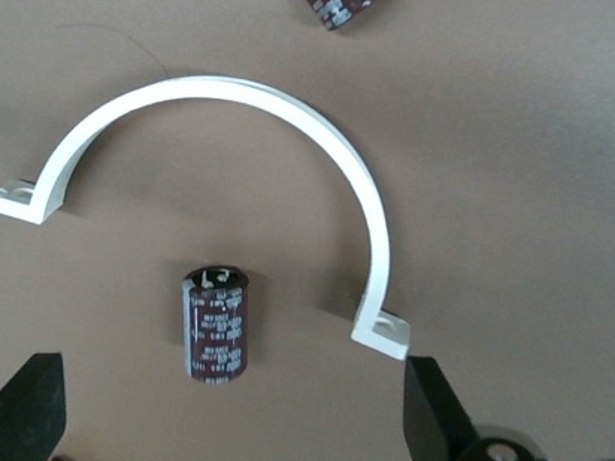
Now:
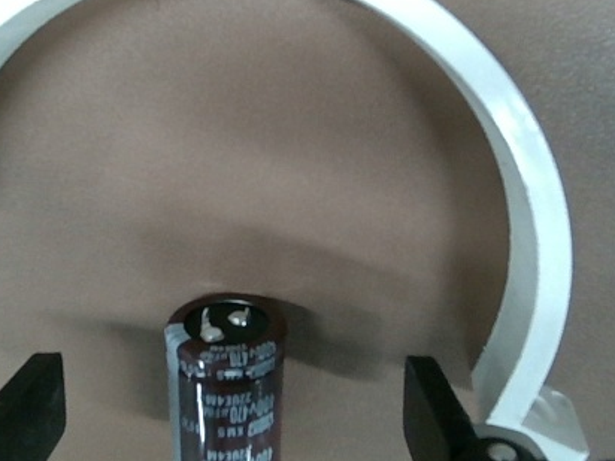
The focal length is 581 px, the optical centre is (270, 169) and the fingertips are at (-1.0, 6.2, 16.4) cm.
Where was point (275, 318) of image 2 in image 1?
[242, 277]
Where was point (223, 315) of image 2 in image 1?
[214, 276]
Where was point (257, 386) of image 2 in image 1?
[232, 311]
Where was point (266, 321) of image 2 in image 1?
[237, 278]
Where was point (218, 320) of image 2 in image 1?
[211, 277]
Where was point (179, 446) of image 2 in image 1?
[189, 346]
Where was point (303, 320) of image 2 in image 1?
[260, 280]
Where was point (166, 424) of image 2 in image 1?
[182, 340]
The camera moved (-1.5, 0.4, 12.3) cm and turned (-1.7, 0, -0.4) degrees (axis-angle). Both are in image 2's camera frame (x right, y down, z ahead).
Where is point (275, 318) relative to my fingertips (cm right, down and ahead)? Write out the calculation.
Match in image 1: (242, 277)
Lens distortion: small
Without the rotation = (242, 277) rotated by (1.7, 0, 0.4) degrees = (241, 259)
Disparity in y = 259 − 318 = -59 px
Pixels from centre = 259 − 169 = 90 px
Depth = (focal length × move down − pixels from centre × move ahead) ÷ disparity = (581 × 0.4 − 90 × 12.3) ÷ (-59) = (232.4 − 1107) ÷ (-59) = -874.6 ÷ (-59) = 14.8 cm
Right of the camera = (x − centre x) × depth ÷ focal length = (275 − 270) × 14.8 ÷ 581 = 0.1 cm
Down from the camera = (y − centre y) × depth ÷ focal length = (318 − 169) × 14.8 ÷ 581 = 3.8 cm
Offset = (right, down, depth) − fingertips = (0.1, 3.8, 14.8) − (-1.0, 6.2, 16.4) = (1.1, -2.4, -1.6) cm
Between the fingers? no
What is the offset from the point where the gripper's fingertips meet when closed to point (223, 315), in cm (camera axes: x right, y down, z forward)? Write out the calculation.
Match in image 1: (214, 276)
Lens distortion: small
Without the rotation = (214, 276) rotated by (1.7, 0, 0.4) degrees = (214, 258)
Disparity in y = 258 − 315 = -57 px
Pixels from centre = 258 − 169 = 89 px
Depth = (focal length × move down − pixels from centre × move ahead) ÷ disparity = (581 × 0.4 − 89 × 12.3) ÷ (-57) = (232.4 − 1094.7) ÷ (-57) = -862.3 ÷ (-57) = 15.1 cm
Right of the camera = (x − centre x) × depth ÷ focal length = (223 − 270) × 15.1 ÷ 581 = -1.2 cm
Down from the camera = (y − centre y) × depth ÷ focal length = (315 − 169) × 15.1 ÷ 581 = 3.8 cm
Offset = (right, down, depth) − fingertips = (-1.2, 3.8, 15.1) − (-1.0, 6.2, 16.4) = (-0.2, -2.4, -1.3) cm
Between the fingers? no
